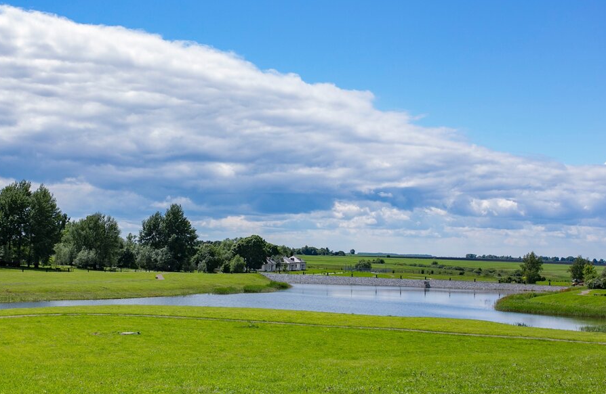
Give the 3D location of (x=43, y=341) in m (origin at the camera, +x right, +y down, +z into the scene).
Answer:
(-15.43, 8.62, 32.59)

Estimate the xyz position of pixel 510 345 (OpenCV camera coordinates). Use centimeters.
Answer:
(1320, 956, 3703)

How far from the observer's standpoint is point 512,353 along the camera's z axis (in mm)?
32841

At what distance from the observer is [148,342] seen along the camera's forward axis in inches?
1317

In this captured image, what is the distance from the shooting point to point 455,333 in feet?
141

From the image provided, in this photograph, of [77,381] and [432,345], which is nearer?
[77,381]

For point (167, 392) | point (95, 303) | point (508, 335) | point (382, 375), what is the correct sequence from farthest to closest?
1. point (95, 303)
2. point (508, 335)
3. point (382, 375)
4. point (167, 392)

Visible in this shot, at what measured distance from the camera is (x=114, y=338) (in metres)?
34.0

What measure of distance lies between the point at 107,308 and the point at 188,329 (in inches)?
748

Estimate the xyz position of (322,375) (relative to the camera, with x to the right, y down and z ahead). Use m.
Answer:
(0.77, 7.34, 23.22)

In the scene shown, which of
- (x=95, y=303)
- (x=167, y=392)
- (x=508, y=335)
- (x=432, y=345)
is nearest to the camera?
(x=167, y=392)

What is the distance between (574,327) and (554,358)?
4351 centimetres

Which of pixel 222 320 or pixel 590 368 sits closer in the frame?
pixel 590 368

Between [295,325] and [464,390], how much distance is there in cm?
2591

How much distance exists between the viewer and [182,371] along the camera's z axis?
23680mm

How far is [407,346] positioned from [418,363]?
25.4 ft

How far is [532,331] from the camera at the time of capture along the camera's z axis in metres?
46.4

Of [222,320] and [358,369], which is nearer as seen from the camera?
[358,369]

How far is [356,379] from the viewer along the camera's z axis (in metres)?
22.2

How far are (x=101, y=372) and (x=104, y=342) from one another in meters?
9.80

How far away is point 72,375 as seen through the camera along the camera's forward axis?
2241 centimetres

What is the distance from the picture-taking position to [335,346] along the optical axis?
115 ft

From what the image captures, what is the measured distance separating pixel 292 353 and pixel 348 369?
741 cm
